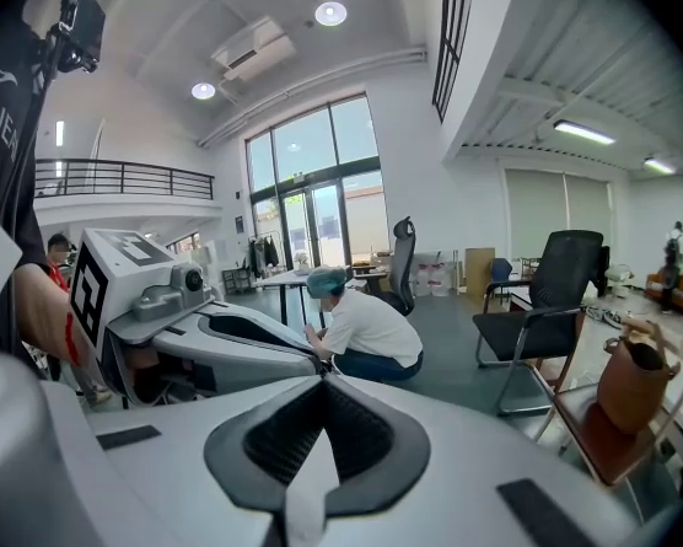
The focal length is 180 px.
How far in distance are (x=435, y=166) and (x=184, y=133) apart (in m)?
6.622

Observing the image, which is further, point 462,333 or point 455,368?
point 462,333

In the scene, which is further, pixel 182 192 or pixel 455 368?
pixel 182 192

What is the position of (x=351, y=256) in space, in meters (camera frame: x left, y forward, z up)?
(-0.243, 4.265, 0.397)

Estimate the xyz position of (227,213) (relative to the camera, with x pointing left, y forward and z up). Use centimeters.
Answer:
(329.2, 475.4, 181.5)

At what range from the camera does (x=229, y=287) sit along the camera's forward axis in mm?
4869

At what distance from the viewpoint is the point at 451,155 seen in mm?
2775

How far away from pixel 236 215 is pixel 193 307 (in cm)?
561.6

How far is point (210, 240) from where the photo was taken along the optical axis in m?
5.095

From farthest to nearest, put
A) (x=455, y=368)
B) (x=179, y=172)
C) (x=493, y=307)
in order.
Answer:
(x=179, y=172) → (x=493, y=307) → (x=455, y=368)

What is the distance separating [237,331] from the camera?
13.9 centimetres

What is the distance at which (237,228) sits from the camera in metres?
4.720

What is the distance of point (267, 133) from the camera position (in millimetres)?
4292

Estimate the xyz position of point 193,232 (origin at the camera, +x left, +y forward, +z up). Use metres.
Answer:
(4.983, 5.144, 1.455)

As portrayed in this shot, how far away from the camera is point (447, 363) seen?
1317mm

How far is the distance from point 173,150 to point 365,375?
22.406 ft

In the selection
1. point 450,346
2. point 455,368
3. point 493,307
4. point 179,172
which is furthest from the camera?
point 179,172

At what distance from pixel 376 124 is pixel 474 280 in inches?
146.04

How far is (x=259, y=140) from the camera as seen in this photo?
4.395 meters

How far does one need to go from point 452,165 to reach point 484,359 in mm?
3466

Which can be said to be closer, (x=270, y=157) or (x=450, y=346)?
(x=450, y=346)

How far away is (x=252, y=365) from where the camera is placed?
0.304 feet

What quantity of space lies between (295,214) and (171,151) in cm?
416.8
